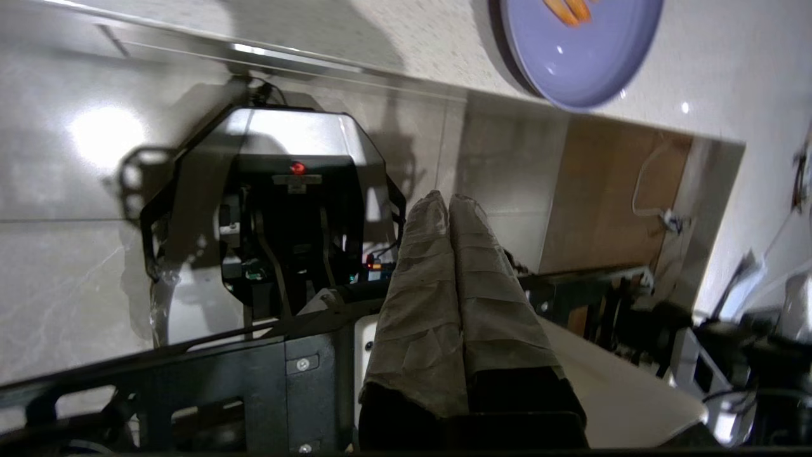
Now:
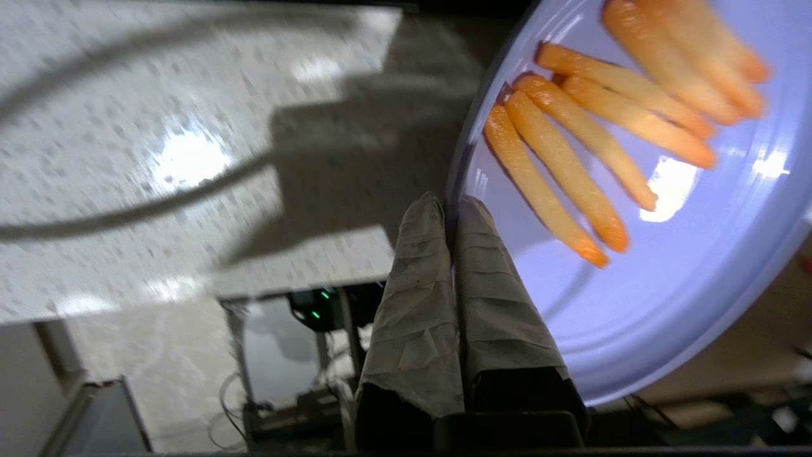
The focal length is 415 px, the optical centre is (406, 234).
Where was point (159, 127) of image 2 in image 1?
out of view
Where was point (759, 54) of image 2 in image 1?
[602, 16]
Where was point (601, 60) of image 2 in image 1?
out of view
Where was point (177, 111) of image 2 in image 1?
out of view
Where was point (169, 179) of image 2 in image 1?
out of view
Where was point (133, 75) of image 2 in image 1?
out of view
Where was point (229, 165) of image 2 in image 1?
out of view
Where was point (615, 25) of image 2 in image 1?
out of view
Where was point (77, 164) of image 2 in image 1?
out of view
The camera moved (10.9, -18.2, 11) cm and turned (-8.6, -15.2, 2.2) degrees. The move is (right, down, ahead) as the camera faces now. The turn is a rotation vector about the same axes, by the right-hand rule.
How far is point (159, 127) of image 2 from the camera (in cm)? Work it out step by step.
Match in image 1: out of view, so can't triangulate
Depth by eye ≈ 13.2 cm
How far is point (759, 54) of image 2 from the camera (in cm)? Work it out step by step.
Match in image 1: (602, 16)
Lens distortion: small
Without the rotation = (602, 16) rotated by (8.6, 15.2, -2.2) degrees = (782, -140)
Disparity in y = -140 − 54 = -194 px
Pixels from centre = -140 − 234 = -374 px
Depth = (focal length × move down − pixels from centre × move ahead) / disparity = (415 × (-18.2) − (-374) × 11) / (-194) = (-7553 − (-4114)) / (-194) = -3439 / (-194) = 17.7 cm
